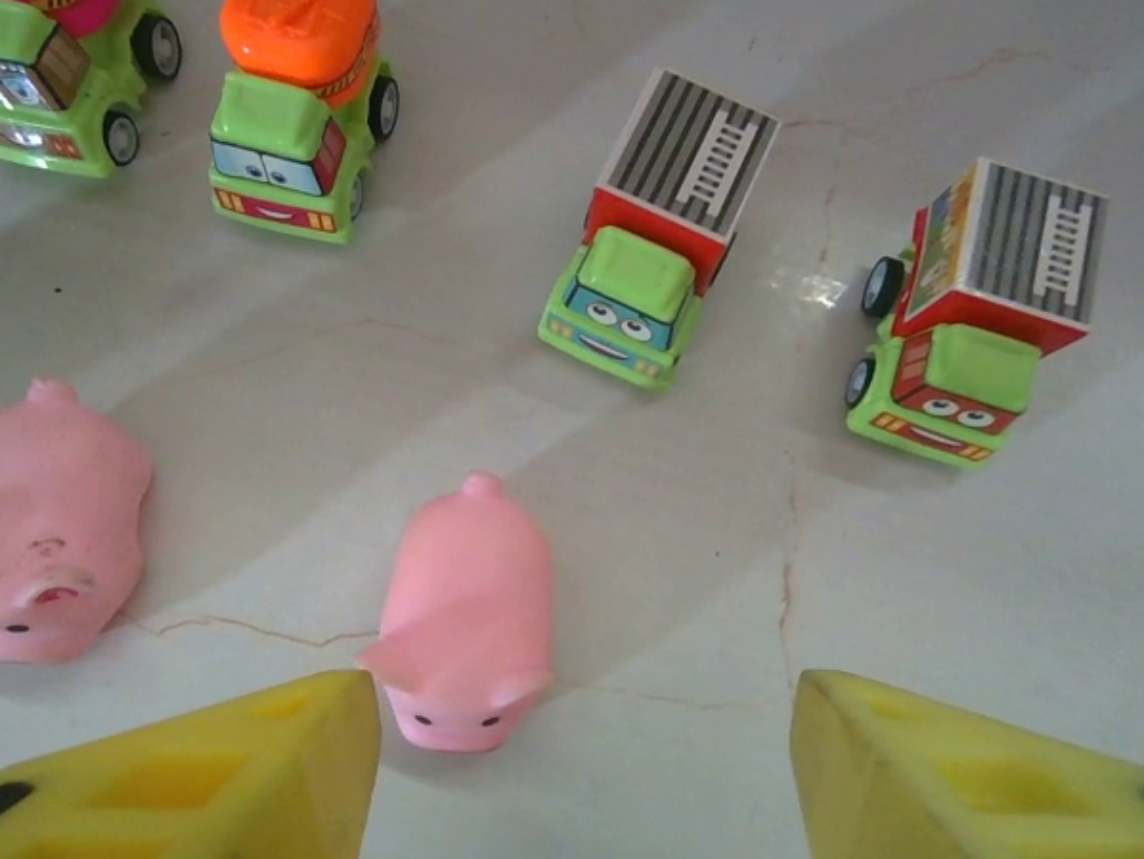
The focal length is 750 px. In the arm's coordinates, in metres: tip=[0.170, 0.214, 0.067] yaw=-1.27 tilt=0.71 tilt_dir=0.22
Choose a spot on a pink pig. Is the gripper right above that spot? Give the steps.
Pink pig: at (467, 615)
Going straight down, the gripper lands at: (568, 681)
Error right in the image ≈ -0.018 m
Error up in the image ≈ 0.012 m
Image right, in the arm's axes = (cos(yaw), sin(yaw)) = (cos(-1.27), sin(-1.27)) = (0.296, -0.955)
Image up, in the arm's axes = (-sin(yaw), cos(yaw)) = (0.955, 0.296)
Move = error right · image right + error up · image up = -0.018 · (0.296, -0.955) + 0.012 · (0.955, 0.296) = (0.006, 0.021) m
Goal = tip + move = (0.170, 0.214) + (0.006, 0.021) = (0.176, 0.235) m
Distance to move = √(0.006² + 0.021²) = 0.022 m
Lined up (within 0.02 m)? 0.022 ≥ 0.02, so no
